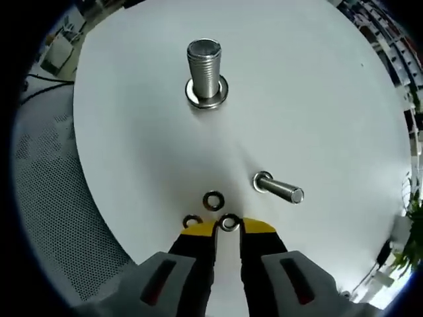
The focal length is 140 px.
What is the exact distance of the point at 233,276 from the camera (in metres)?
0.122

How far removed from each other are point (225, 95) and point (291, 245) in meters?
0.177

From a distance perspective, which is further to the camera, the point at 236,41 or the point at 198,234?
the point at 236,41

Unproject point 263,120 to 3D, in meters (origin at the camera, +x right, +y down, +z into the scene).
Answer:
(0.040, -0.037, 0.126)

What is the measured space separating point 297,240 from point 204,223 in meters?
0.118

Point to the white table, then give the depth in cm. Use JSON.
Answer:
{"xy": [317, 99], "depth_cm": 13.2}

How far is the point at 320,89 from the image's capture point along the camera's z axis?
133 mm

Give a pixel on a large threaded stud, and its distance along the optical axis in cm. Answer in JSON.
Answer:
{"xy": [205, 67], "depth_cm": 6.6}

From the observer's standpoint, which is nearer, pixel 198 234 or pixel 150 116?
pixel 198 234

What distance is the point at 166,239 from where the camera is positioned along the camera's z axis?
0.119m

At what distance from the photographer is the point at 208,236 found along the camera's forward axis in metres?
0.079

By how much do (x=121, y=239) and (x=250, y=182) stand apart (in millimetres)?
165

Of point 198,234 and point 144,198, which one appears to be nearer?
point 198,234

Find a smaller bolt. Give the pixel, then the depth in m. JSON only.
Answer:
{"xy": [279, 187], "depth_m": 0.083}

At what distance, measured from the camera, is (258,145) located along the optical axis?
0.126 meters

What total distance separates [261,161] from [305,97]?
3.83 inches

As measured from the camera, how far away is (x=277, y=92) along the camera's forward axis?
12.8 centimetres

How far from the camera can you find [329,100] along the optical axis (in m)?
0.134

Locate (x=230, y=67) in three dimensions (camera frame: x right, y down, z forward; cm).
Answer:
(1.0, -9.8, 12.6)

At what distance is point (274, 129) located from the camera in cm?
12.7
